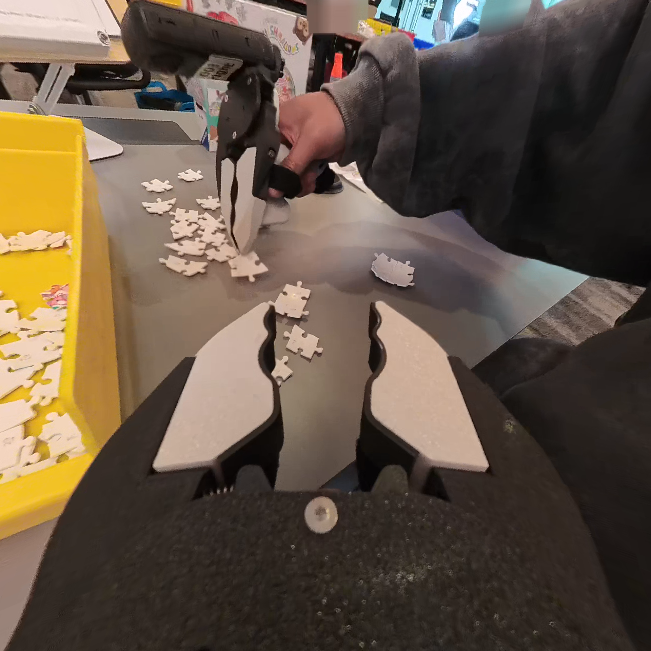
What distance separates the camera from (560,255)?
0.31m

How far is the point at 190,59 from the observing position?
20.6cm

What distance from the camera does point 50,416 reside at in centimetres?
17.5

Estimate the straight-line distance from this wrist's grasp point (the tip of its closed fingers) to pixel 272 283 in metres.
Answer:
0.18

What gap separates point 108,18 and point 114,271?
0.34 metres

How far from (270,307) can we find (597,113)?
14.42 inches

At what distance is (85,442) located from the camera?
0.370ft

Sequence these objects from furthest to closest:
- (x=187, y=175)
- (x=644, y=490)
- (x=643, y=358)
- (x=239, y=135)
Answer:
(x=187, y=175)
(x=239, y=135)
(x=643, y=358)
(x=644, y=490)

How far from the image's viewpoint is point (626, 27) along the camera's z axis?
0.23m

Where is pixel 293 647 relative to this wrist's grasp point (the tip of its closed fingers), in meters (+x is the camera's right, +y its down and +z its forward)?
(-0.003, 0.052, -0.107)

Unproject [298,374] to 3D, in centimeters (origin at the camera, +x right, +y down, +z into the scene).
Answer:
(-2.4, 4.3, 23.8)

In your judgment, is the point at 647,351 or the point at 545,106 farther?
the point at 545,106

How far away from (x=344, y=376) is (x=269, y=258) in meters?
0.18

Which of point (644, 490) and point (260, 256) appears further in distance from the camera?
point (260, 256)

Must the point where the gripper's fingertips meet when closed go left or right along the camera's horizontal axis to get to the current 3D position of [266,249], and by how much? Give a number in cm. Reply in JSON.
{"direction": "left", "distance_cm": 7.3}

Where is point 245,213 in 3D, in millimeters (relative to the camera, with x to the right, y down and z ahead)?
(-74, -104, 252)

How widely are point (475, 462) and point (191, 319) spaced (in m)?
0.25

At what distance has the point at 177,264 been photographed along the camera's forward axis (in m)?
0.29

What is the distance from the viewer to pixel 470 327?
32.7 cm

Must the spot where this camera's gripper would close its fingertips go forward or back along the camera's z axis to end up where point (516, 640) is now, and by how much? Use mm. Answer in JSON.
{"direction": "back", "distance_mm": 106}

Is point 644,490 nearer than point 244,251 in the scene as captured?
Yes

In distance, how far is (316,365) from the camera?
249mm

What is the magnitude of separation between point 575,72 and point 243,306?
377mm

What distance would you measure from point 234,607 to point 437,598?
30mm

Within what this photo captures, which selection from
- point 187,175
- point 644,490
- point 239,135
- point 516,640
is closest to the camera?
point 516,640

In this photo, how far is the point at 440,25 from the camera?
3.02 m

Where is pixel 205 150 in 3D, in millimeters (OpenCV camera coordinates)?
(-216, -317, 494)
